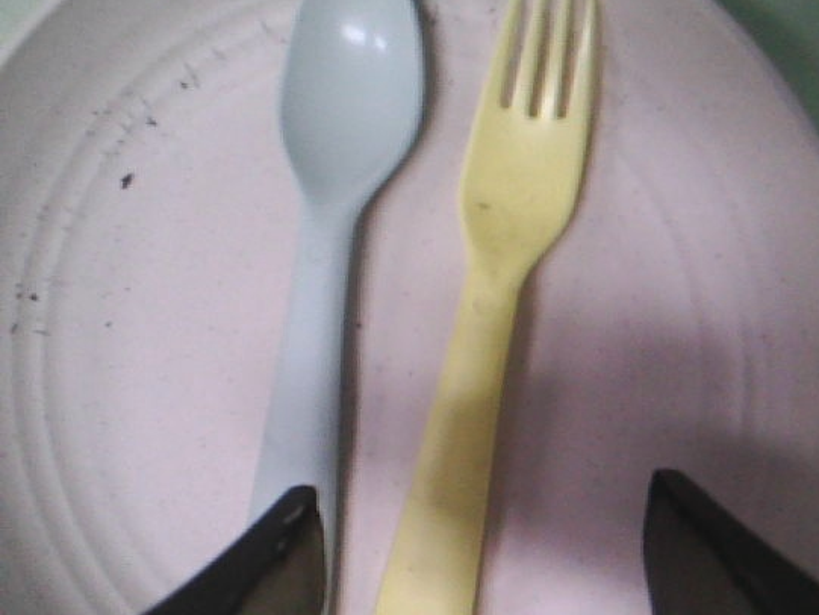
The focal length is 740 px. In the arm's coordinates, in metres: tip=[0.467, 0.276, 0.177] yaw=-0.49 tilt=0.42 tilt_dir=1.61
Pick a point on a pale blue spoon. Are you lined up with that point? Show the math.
Pale blue spoon: at (336, 214)
Going straight down, the gripper lands at: (542, 481)
Error right in the picture ≈ -0.040 m
Error up in the picture ≈ 0.057 m
Picture right, in the arm's axes = (cos(yaw), sin(yaw)) = (cos(-0.49), sin(-0.49)) = (0.882, -0.471)
Picture up, in the arm's axes = (-sin(yaw), cos(yaw)) = (0.471, 0.882)
Move = error right × picture right + error up × picture up = -0.040 × (0.882, -0.471) + 0.057 × (0.471, 0.882) = (-0.008, 0.069) m
New position = tip + move = (0.467, 0.276) + (-0.008, 0.069) = (0.459, 0.345) m
Distance to move = √((-0.008)² + 0.069²) = 0.069 m
Lined up (within 0.02 m)? 0.069 ≥ 0.02, so no
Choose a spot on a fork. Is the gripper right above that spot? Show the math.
Fork: at (485, 365)
Going straight down, the gripper lands at: (542, 481)
Error right in the picture ≈ -0.010 m
Error up in the picture ≈ 0.024 m
Picture right, in the arm's axes = (cos(yaw), sin(yaw)) = (cos(-0.49), sin(-0.49)) = (0.882, -0.471)
Picture up, in the arm's axes = (-sin(yaw), cos(yaw)) = (0.471, 0.882)
Move = error right × picture right + error up × picture up = -0.010 × (0.882, -0.471) + 0.024 × (0.471, 0.882) = (0.002, 0.026) m
New position = tip + move = (0.467, 0.276) + (0.002, 0.026) = (0.469, 0.302) m
Distance to move = √(0.002² + 0.026²) = 0.026 m
Lined up (within 0.02 m)? 0.026 ≥ 0.02, so no
